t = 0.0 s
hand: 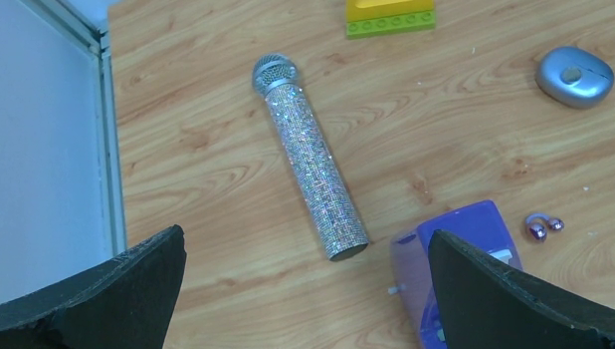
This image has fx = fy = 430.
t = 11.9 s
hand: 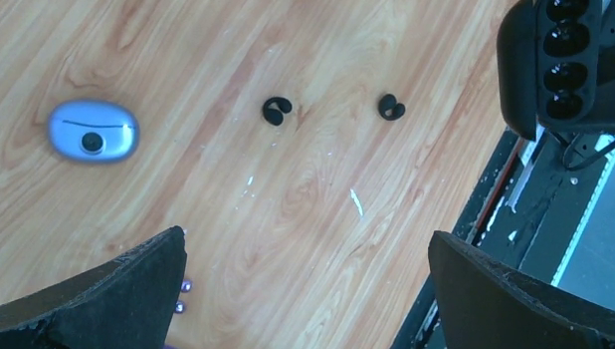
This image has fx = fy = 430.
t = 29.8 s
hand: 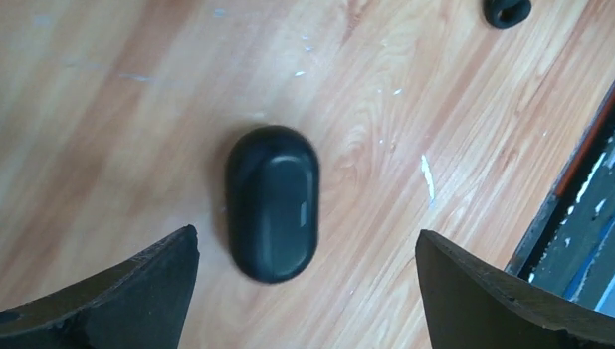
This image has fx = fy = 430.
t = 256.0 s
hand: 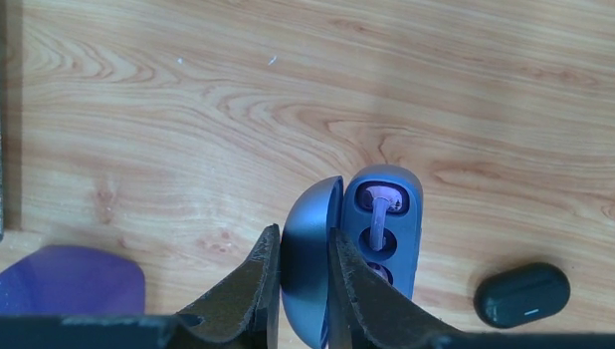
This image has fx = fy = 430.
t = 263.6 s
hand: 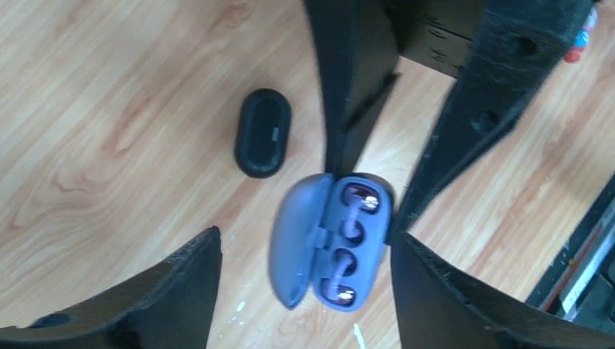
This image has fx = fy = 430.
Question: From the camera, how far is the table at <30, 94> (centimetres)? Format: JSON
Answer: {"estimate_cm": 29.8}

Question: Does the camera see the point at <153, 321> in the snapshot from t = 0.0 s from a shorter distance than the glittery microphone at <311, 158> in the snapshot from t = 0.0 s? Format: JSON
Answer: {"estimate": true}

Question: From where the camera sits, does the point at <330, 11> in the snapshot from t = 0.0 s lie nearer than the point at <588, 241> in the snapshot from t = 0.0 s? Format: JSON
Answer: {"estimate": false}

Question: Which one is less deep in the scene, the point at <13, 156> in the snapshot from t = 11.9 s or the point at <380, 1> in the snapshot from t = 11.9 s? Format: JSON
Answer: {"estimate": "point at <13, 156> in the snapshot from t = 11.9 s"}

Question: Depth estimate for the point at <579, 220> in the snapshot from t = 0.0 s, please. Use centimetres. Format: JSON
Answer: {"estimate_cm": 36.2}

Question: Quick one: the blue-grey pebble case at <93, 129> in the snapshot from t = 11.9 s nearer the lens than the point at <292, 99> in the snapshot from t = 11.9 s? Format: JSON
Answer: {"estimate": true}

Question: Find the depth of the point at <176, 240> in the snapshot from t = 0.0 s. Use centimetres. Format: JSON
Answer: {"estimate_cm": 13.9}

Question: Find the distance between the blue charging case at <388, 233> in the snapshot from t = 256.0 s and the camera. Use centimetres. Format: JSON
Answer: {"estimate_cm": 14.6}

